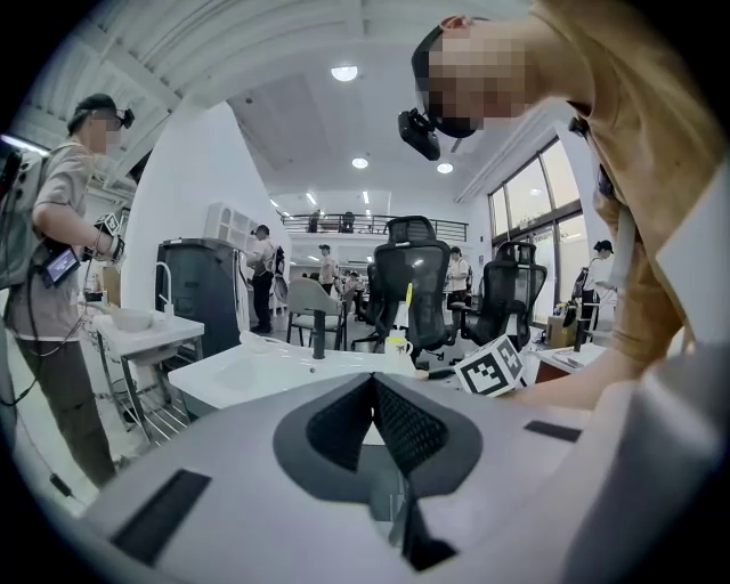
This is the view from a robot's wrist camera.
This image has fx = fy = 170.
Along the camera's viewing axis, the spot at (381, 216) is 5838 millimeters out.
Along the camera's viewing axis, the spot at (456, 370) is 223 millimeters out.
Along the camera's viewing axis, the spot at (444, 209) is 5410 millimeters out.
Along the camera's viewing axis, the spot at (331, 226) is 6026 millimeters out.
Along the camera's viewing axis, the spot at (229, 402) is 294 millimeters out.
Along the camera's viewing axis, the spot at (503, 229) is 4317 millimeters out.
